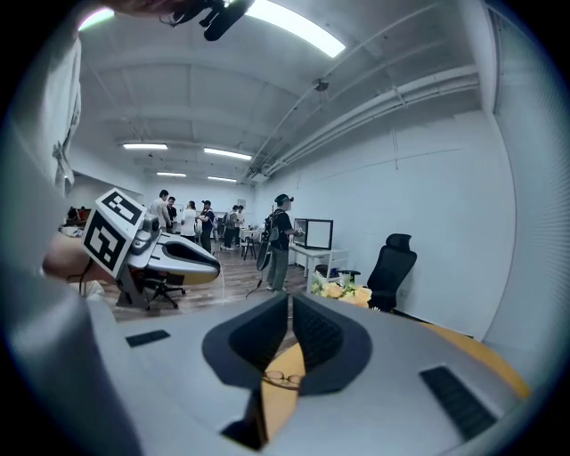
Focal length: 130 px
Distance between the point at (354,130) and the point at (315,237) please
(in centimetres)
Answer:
212 cm.
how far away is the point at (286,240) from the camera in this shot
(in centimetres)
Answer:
192 cm.
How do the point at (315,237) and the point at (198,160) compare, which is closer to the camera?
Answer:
The point at (315,237).
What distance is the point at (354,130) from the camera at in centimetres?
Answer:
206 cm.
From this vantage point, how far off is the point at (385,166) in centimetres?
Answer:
163 cm.
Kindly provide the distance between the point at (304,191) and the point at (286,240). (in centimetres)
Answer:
184 cm.
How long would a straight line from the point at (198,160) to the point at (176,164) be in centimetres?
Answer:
107 cm.
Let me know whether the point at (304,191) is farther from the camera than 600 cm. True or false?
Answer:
False.
